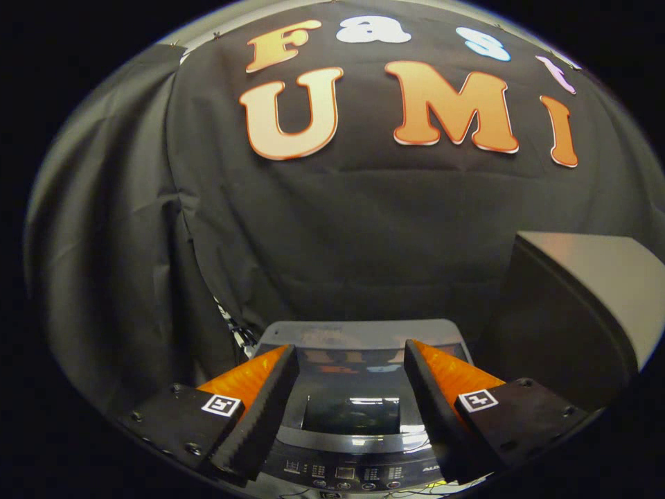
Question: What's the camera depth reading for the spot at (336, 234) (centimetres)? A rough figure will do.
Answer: 64 cm

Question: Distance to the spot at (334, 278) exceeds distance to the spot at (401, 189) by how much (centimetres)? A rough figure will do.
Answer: 15 cm

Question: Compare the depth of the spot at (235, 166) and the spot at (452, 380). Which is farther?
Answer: the spot at (235, 166)

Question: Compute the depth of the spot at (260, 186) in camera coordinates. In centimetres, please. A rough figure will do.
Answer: 64 cm

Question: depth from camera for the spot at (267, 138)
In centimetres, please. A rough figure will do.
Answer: 56 cm

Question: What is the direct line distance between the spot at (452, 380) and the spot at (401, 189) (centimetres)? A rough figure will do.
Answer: 54 cm

